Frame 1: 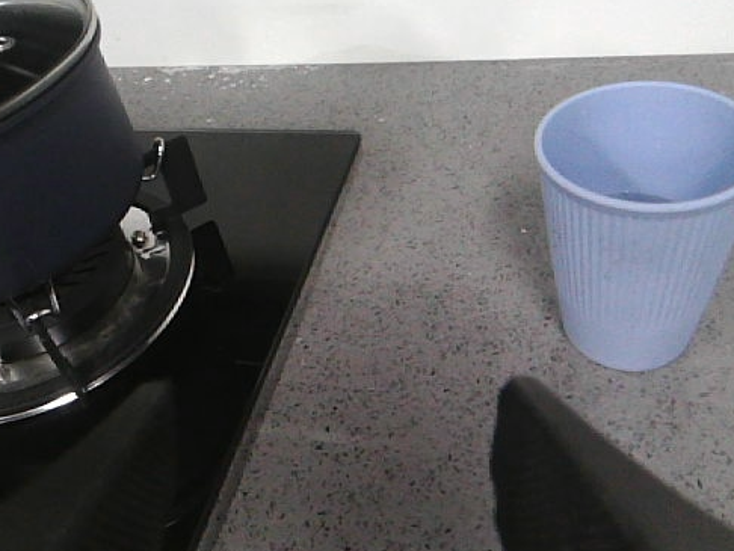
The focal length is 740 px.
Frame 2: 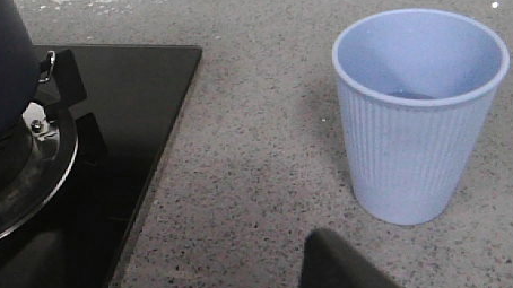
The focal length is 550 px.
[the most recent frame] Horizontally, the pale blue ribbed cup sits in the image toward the right.
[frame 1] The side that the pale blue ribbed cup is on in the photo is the right.
